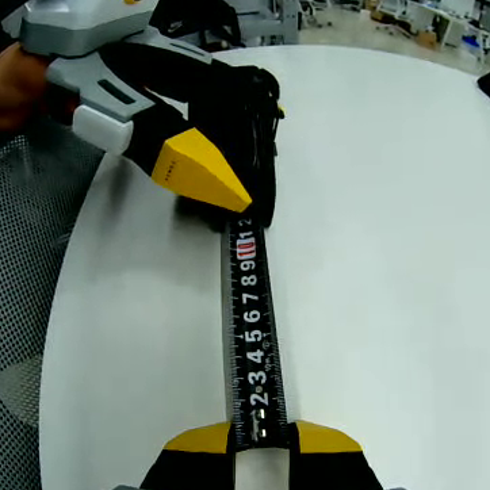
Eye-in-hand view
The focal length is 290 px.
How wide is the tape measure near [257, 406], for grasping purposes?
That'd be about 2.2 centimeters.
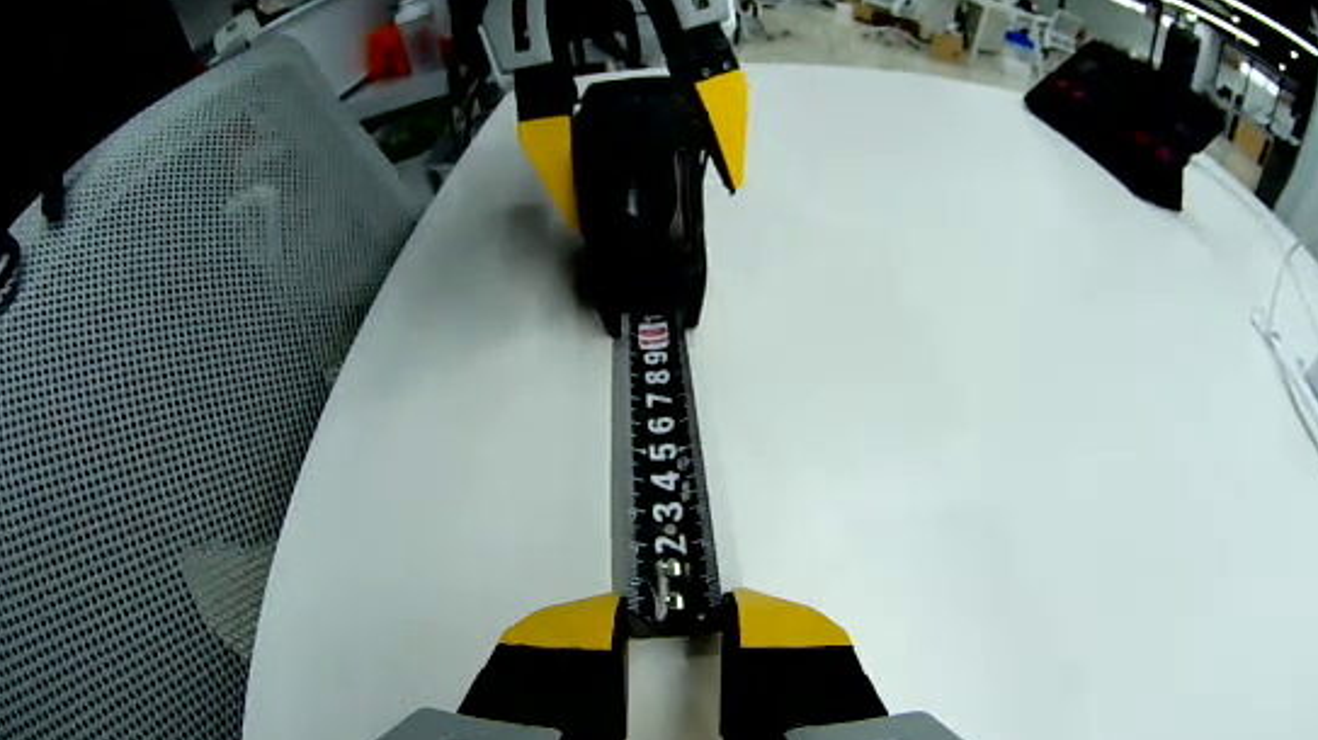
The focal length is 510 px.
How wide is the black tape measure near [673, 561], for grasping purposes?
That'd be about 2.1 centimeters.
